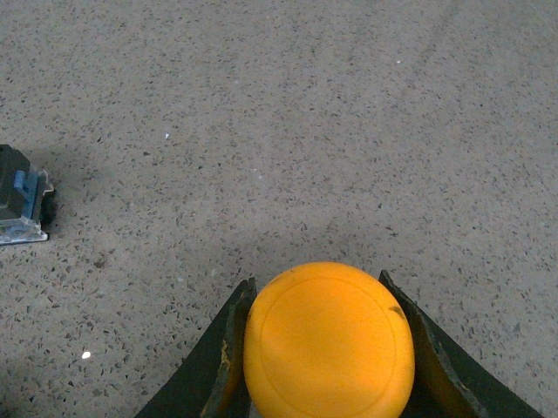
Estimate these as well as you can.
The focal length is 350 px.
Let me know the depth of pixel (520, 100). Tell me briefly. 25.5 centimeters.
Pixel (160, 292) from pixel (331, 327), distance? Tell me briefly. Straight line: 10.7 centimeters.
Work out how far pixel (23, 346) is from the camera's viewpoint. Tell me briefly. 14.1 centimeters.
